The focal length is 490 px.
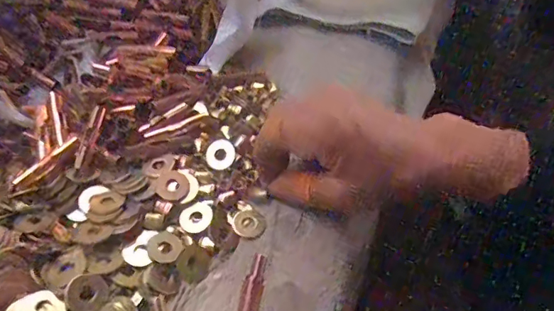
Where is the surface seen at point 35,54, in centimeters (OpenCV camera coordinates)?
(-18.9, -7.9, 38.1)

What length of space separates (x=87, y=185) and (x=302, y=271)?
145mm

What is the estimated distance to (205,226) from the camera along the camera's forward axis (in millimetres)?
303

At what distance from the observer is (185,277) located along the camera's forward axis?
288 millimetres

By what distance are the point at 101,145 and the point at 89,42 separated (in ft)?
0.380

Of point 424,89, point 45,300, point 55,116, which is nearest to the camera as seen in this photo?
point 45,300

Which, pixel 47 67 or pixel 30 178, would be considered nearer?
pixel 30 178

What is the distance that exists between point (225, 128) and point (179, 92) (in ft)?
0.143

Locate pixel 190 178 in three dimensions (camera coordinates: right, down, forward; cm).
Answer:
(-5.6, 1.5, 31.5)

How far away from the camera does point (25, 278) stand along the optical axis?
259mm

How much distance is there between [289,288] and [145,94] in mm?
170

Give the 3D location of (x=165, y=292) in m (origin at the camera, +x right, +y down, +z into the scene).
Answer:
(-0.064, 0.079, 0.279)

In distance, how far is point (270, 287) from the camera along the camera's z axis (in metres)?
0.282

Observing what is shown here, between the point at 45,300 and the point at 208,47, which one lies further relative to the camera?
the point at 208,47

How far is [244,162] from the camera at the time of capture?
335 millimetres

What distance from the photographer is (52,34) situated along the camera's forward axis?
1.257 feet

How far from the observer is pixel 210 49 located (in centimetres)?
38.5

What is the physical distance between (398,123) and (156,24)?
23.0 cm

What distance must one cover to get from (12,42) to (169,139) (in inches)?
6.10

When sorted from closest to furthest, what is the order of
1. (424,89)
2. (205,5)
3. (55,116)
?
1. (55,116)
2. (205,5)
3. (424,89)

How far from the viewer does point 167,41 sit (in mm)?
378

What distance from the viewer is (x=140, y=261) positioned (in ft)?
0.926

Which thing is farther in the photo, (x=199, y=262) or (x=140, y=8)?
(x=140, y=8)
